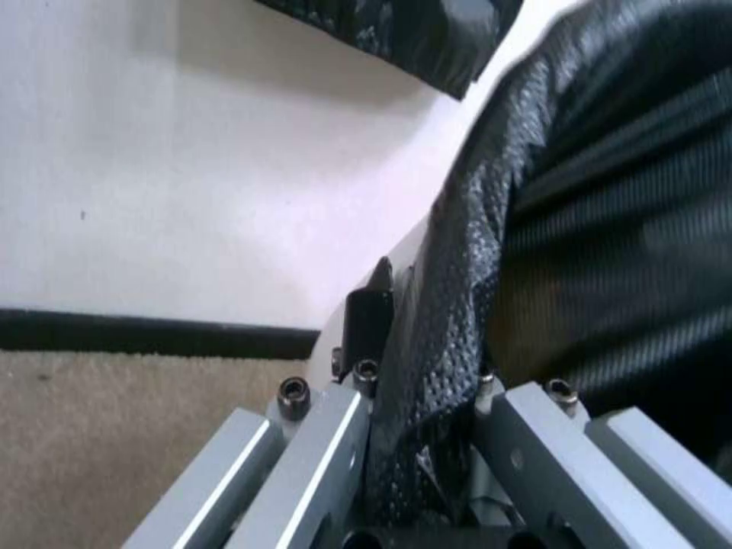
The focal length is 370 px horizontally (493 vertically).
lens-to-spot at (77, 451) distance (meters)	0.424
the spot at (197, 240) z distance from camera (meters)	0.462
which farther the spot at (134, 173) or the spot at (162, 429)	spot at (162, 429)
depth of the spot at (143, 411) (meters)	0.482
